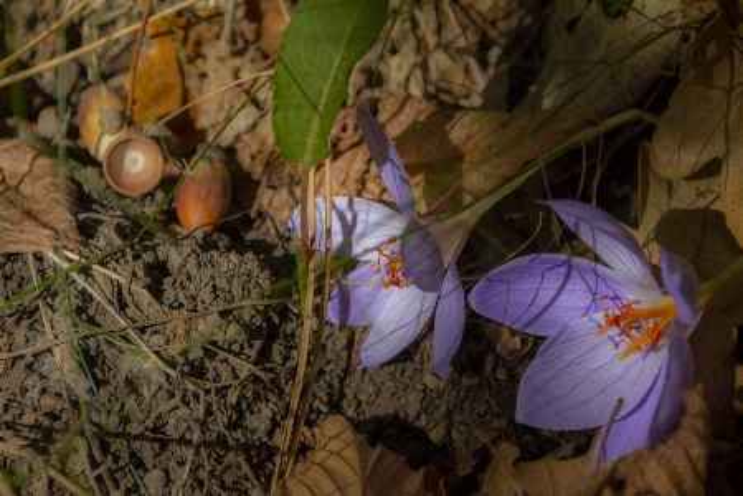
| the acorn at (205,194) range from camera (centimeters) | 26.3 |
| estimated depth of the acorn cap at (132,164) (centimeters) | 26.7 |
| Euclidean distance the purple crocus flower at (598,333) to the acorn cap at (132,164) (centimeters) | 11.4 |
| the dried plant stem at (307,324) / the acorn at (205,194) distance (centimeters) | 4.1 |
